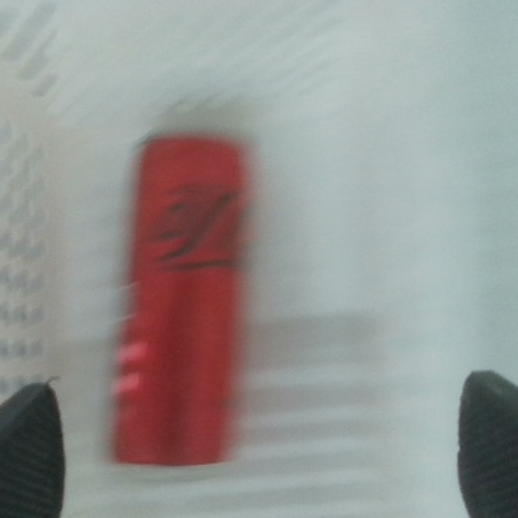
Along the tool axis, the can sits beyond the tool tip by 4.9 inches.
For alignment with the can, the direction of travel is left.
